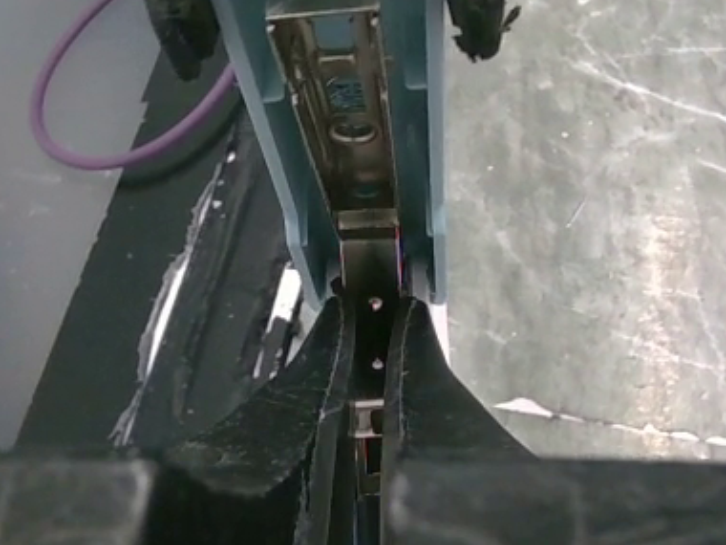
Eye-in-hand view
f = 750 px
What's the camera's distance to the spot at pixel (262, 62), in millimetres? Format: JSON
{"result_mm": 102}
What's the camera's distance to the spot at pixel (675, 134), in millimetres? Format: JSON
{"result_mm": 382}
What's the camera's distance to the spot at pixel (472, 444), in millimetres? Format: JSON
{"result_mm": 81}
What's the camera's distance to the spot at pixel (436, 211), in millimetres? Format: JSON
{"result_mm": 131}
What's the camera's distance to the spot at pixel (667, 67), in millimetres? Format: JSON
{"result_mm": 399}
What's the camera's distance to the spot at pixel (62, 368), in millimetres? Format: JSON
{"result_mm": 384}
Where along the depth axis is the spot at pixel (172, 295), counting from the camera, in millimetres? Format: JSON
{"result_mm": 390}
